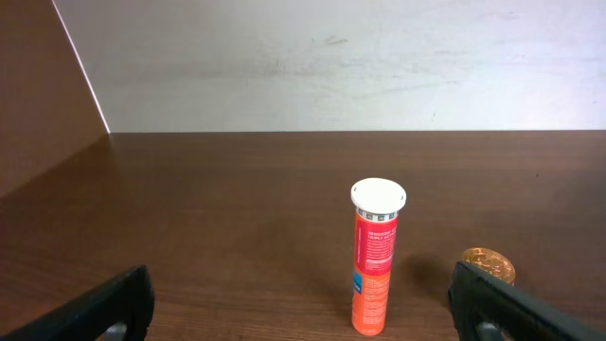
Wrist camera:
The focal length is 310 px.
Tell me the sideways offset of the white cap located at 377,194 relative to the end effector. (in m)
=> right 0.045m
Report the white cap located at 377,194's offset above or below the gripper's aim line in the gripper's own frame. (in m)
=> down 0.023m
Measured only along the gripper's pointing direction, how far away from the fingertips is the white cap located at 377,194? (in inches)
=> around 3.6in
